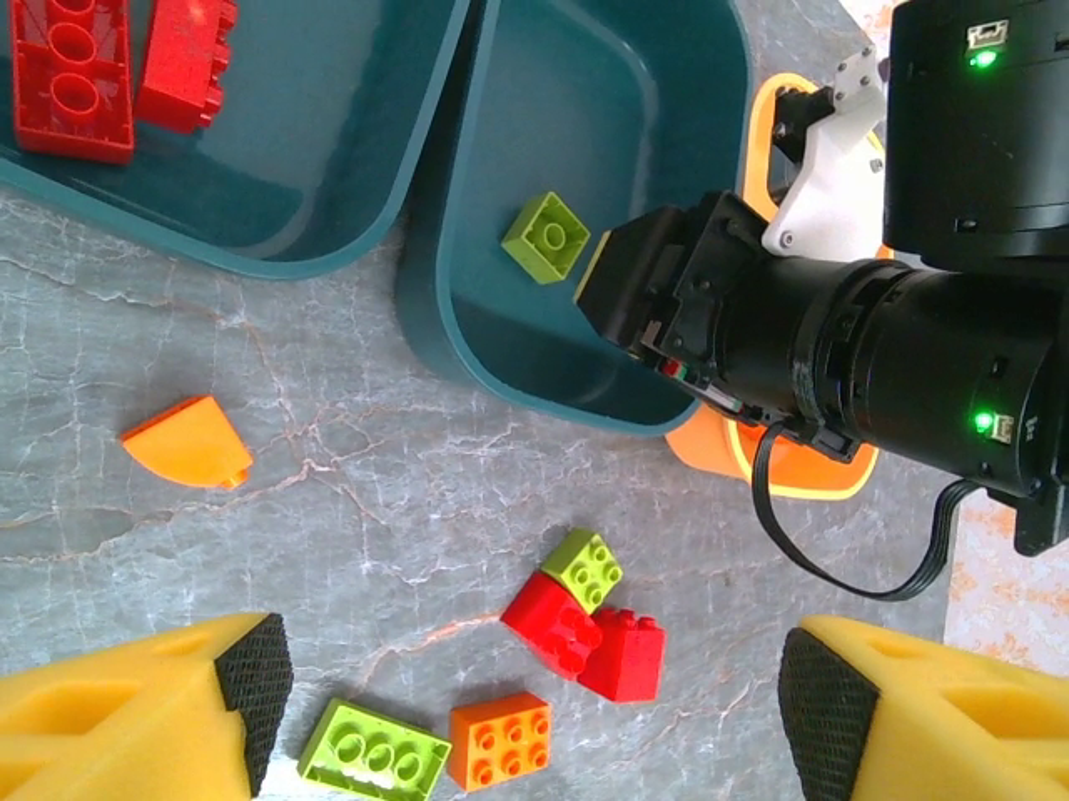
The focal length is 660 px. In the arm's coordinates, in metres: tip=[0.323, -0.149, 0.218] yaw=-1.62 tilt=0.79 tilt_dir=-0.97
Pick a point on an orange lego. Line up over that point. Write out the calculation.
Orange lego: at (191, 446)
Spot straight below the gripper: (211, 495)
Offset right in the picture ≈ -0.013 m
Offset up in the picture ≈ 0.021 m
Picture right, in the arm's axes = (cos(yaw), sin(yaw)) = (cos(-1.62), sin(-1.62)) = (-0.049, -0.999)
Picture up, in the arm's axes = (-sin(yaw), cos(yaw)) = (0.999, -0.049)
Move = offset right × picture right + offset up × picture up = -0.013 × (-0.049, -0.999) + 0.021 × (0.999, -0.049) = (0.022, 0.012) m
Target = tip + move = (0.323, -0.149) + (0.022, 0.012) = (0.345, -0.137) m
Length of the move = √(0.022² + 0.012²) = 0.025 m
Already lined up (within 0.02 m)? 0.025 ≥ 0.02, so no
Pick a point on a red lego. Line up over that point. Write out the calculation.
Red lego: at (547, 618)
Spot straight below the gripper: (211, 495)
Offset right in the picture ≈ 0.152 m
Offset up in the picture ≈ -0.077 m
Picture right, in the arm's axes = (cos(yaw), sin(yaw)) = (cos(-1.62), sin(-1.62)) = (-0.049, -0.999)
Picture up, in the arm's axes = (-sin(yaw), cos(yaw)) = (0.999, -0.049)
Move = offset right × picture right + offset up × picture up = 0.152 × (-0.049, -0.999) + (-0.077) × (0.999, -0.049) = (-0.084, -0.148) m
Target = tip + move = (0.323, -0.149) + (-0.084, -0.148) = (0.239, -0.297) m
Length of the move = √((-0.084)² + (-0.148)²) = 0.170 m
Already lined up (within 0.02 m)? 0.170 ≥ 0.02, so no
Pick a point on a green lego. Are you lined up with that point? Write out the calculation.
Green lego: at (547, 241)
Spot straight below the gripper: (211, 495)
Offset right in the picture ≈ 0.150 m
Offset up in the picture ≈ 0.113 m
Picture right, in the arm's axes = (cos(yaw), sin(yaw)) = (cos(-1.62), sin(-1.62)) = (-0.049, -0.999)
Picture up, in the arm's axes = (-sin(yaw), cos(yaw)) = (0.999, -0.049)
Move = offset right × picture right + offset up × picture up = 0.150 × (-0.049, -0.999) + 0.113 × (0.999, -0.049) = (0.106, -0.155) m
Target = tip + move = (0.323, -0.149) + (0.106, -0.155) = (0.429, -0.304) m
Length of the move = √(0.106² + (-0.155)²) = 0.188 m
Lined up (within 0.02 m)? 0.188 ≥ 0.02, so no
